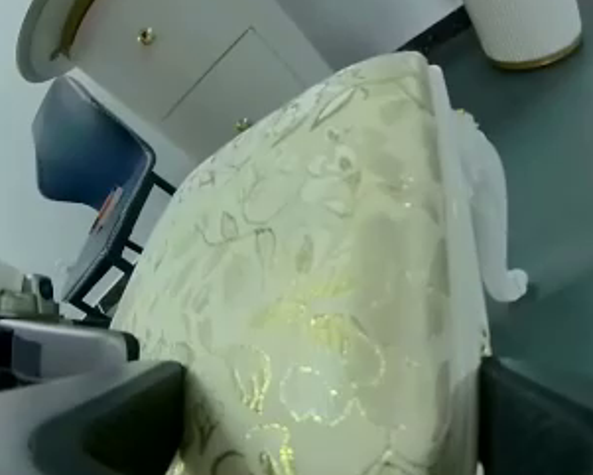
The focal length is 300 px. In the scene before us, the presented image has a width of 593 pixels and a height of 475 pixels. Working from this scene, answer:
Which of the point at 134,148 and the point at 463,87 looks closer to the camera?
the point at 463,87

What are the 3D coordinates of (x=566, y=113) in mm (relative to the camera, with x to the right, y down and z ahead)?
(569, -257, 448)

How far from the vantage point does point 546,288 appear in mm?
367

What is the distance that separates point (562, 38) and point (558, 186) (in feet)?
1.433

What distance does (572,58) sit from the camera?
47.8 centimetres

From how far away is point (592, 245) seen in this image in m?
0.333

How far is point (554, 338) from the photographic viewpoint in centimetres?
32.8

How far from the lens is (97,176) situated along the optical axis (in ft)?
2.937

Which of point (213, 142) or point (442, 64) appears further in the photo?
point (442, 64)

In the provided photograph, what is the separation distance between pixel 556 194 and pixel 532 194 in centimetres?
4.4

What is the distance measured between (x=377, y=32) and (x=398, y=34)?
82mm

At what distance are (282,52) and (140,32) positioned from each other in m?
0.260

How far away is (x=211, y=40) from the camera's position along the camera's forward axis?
44.3 cm

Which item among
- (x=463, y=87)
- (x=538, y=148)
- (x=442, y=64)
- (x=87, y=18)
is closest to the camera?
(x=87, y=18)

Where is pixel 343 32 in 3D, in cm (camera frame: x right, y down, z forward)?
(15.0, -69.8, 86.6)

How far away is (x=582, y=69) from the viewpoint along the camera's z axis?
1.473 feet

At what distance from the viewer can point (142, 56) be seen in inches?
16.89

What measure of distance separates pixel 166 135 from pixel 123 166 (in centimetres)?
40.5

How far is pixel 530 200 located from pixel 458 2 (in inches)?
33.15

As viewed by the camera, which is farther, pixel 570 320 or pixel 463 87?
pixel 463 87

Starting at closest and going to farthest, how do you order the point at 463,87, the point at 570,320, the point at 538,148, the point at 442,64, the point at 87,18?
1. the point at 570,320
2. the point at 87,18
3. the point at 538,148
4. the point at 463,87
5. the point at 442,64

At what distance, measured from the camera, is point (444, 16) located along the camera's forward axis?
2.657ft

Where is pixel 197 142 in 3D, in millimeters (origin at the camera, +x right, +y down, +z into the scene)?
(-204, -191, 578)
